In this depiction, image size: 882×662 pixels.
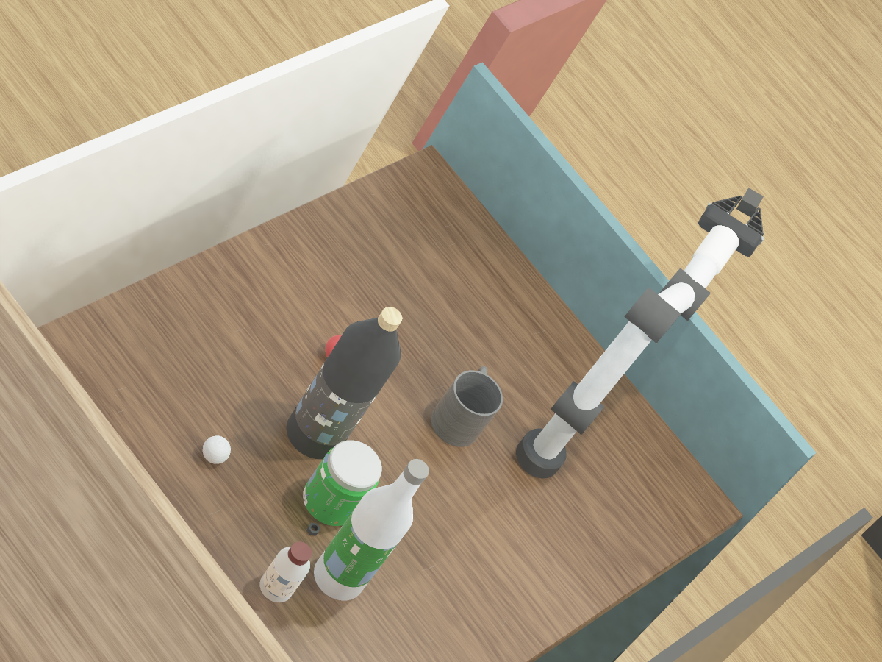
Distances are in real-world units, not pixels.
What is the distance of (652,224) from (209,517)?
2.225 m

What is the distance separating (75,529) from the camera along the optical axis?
307.2cm

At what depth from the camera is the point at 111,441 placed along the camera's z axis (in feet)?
9.650

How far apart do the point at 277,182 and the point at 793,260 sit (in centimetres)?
188.6

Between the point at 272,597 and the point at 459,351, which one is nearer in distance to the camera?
the point at 272,597

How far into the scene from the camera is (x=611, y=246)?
3759mm

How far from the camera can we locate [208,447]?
3420 mm

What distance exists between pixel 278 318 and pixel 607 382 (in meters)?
0.513

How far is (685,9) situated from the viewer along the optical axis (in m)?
5.867

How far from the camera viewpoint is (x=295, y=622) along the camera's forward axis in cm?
335.1

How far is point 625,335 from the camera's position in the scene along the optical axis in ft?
11.315

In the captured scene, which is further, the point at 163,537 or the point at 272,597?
the point at 272,597

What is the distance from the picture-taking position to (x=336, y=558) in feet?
10.967

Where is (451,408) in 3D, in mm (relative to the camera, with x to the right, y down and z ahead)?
(16, 115, 3585)

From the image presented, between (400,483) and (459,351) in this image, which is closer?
(400,483)

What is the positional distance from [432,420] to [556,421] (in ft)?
0.628

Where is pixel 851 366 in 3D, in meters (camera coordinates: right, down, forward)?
(0.916, 0.079, 5.402)
